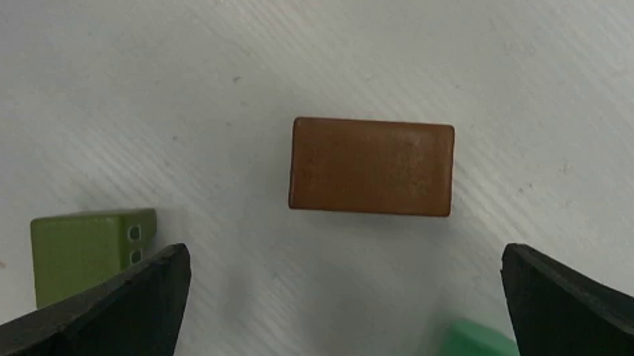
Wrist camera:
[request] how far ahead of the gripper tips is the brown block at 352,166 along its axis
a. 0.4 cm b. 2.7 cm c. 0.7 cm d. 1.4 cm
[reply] b. 2.7 cm
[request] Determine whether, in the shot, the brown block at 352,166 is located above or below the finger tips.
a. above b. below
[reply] a. above
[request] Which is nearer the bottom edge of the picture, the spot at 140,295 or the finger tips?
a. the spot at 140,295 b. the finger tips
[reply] a. the spot at 140,295
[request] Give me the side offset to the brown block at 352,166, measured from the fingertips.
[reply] 0.1 cm to the right.
